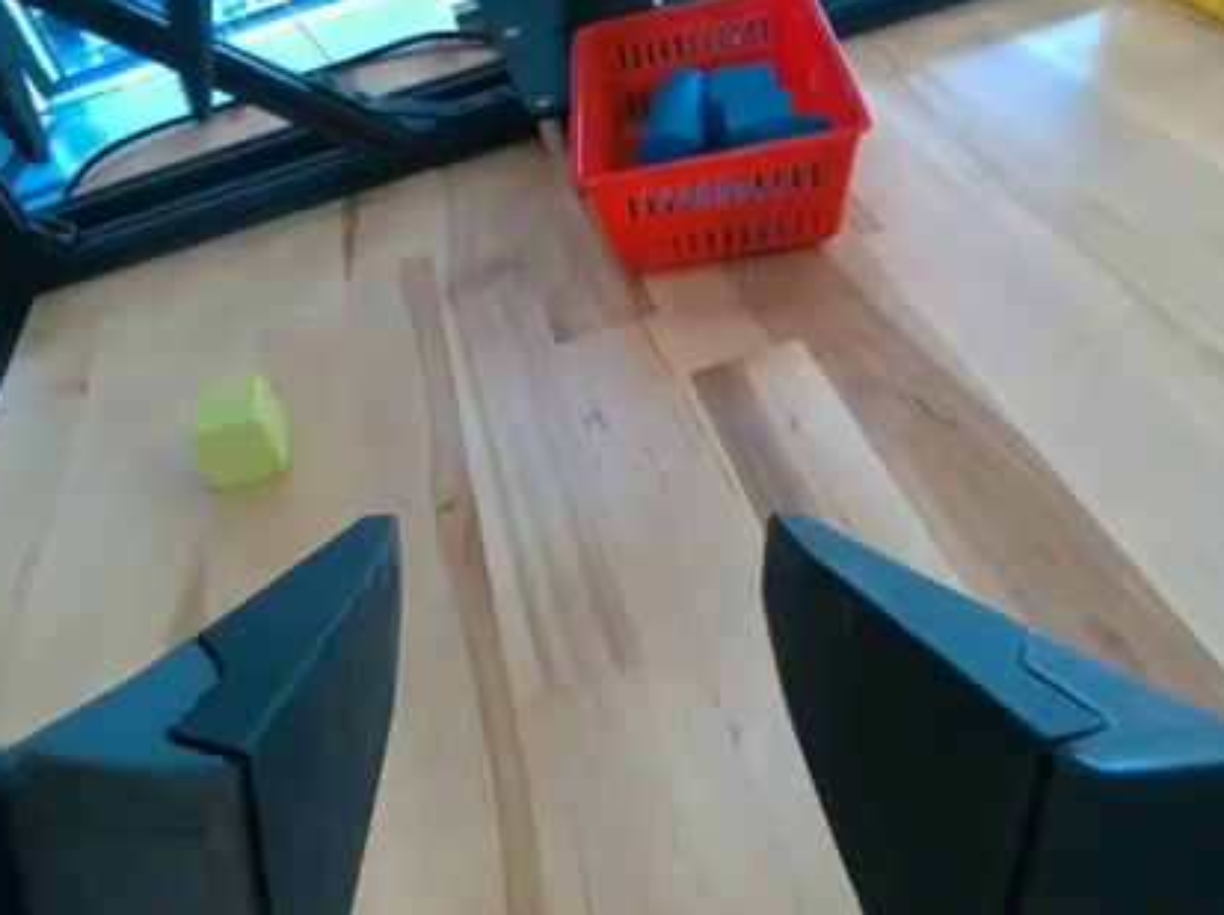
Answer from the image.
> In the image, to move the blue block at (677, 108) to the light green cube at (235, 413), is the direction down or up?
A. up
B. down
B
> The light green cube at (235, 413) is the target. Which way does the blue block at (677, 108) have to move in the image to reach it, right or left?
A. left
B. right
A
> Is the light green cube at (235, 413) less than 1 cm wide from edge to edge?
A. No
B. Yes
A
